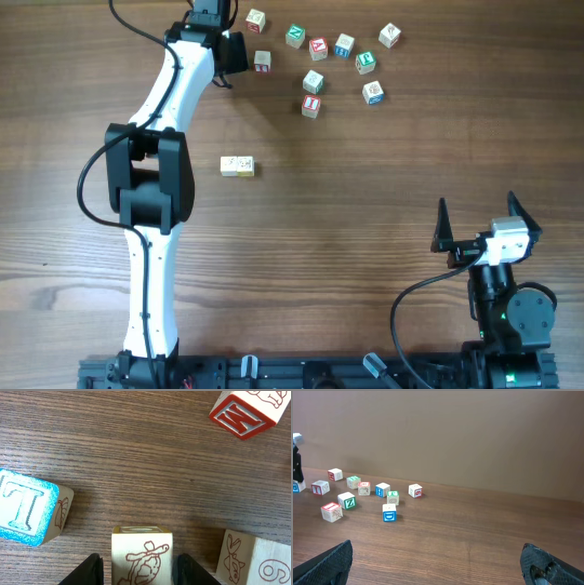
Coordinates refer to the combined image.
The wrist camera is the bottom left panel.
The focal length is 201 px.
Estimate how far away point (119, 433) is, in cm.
12.2
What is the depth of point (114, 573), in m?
0.09
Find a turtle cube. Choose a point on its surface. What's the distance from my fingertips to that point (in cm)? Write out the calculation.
Where the fingertips would meet: pixel (140, 563), depth ≈ 9.5 cm
Turtle cube: pixel (141, 570), depth ≈ 9.2 cm
Ahead = object depth − fingertip depth = 9.2 − 9.5 = -0.3 cm
Right of the fingertips ≈ 0.1 cm
Down from the fingertips ≈ 0.2 cm
Distance = √(ahead² + right² + down²) = √((-0.3)² + 0.1² + 0.2²) = 0.4 cm
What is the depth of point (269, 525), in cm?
13.0
